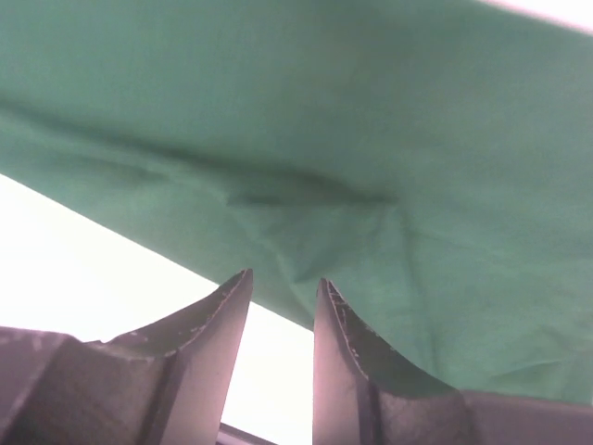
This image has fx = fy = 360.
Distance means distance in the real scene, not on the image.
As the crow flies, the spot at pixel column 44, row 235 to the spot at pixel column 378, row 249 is 22.3cm.
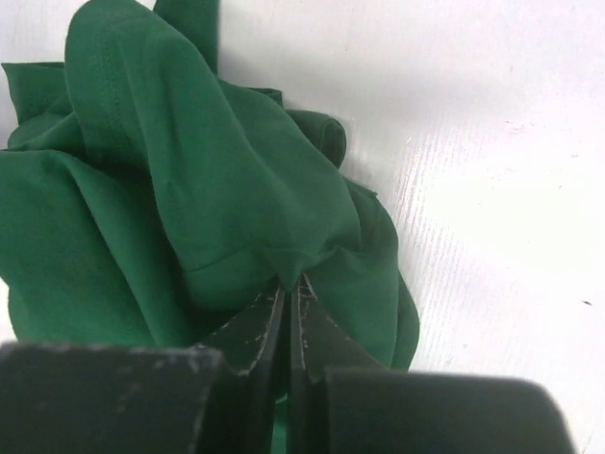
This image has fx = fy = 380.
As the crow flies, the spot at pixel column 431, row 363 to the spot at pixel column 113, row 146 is 20.9cm.
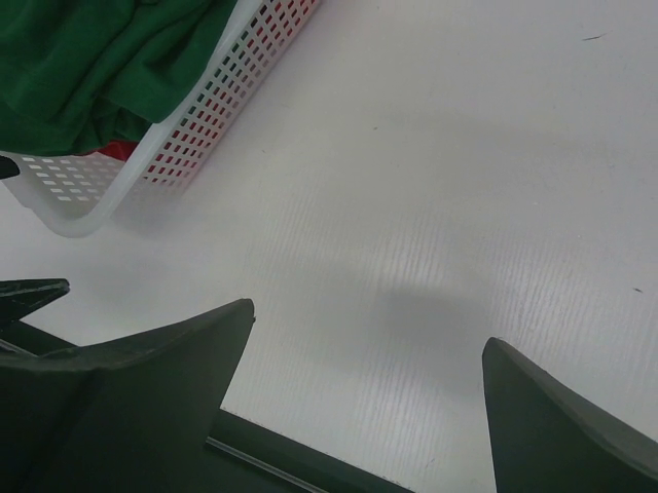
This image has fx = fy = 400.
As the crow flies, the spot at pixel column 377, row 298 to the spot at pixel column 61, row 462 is 26.9cm.
